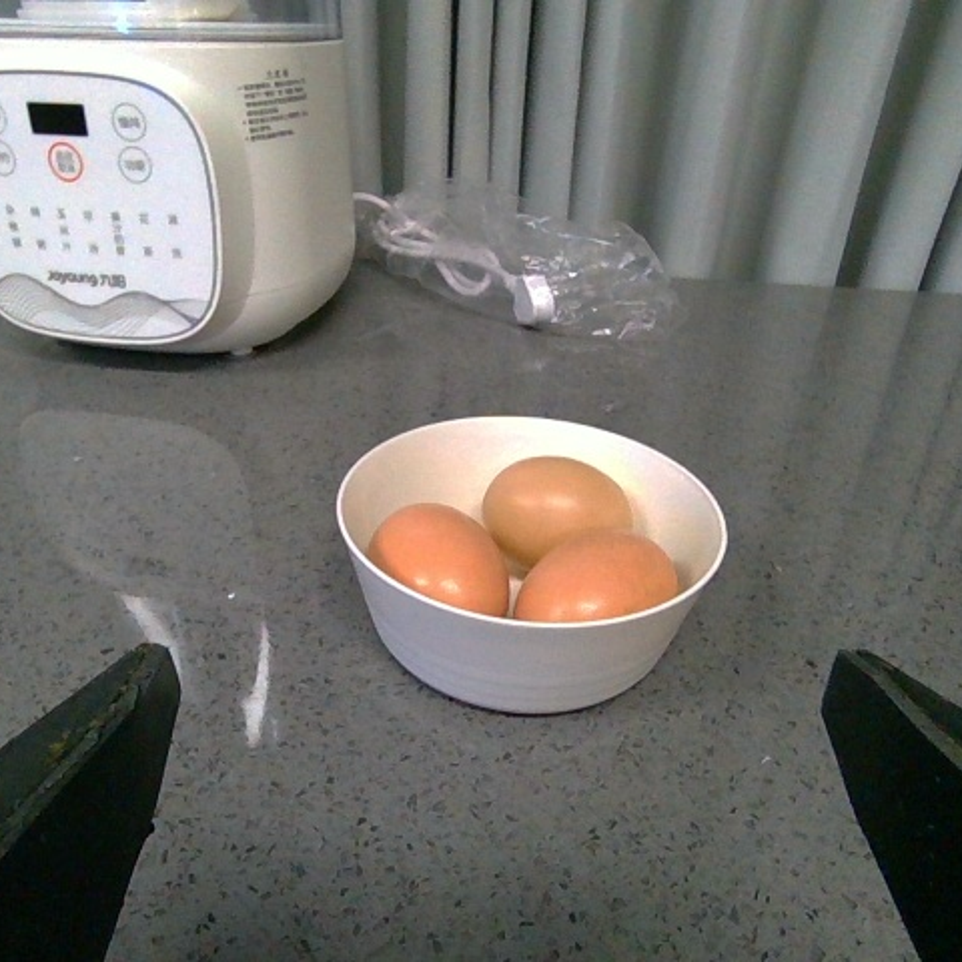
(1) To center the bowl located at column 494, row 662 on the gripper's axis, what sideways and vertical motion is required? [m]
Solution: Right by 0.011 m and down by 0.080 m.
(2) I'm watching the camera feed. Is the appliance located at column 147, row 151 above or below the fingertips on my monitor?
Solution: Above.
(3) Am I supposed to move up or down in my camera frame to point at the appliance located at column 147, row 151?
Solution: Up.
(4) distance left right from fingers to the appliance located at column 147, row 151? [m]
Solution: Left by 0.140 m.
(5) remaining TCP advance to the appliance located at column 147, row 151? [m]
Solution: ~0.331 m.
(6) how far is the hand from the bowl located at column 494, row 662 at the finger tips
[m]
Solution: ~0.121 m.
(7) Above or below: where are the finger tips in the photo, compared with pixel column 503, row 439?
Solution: Below.
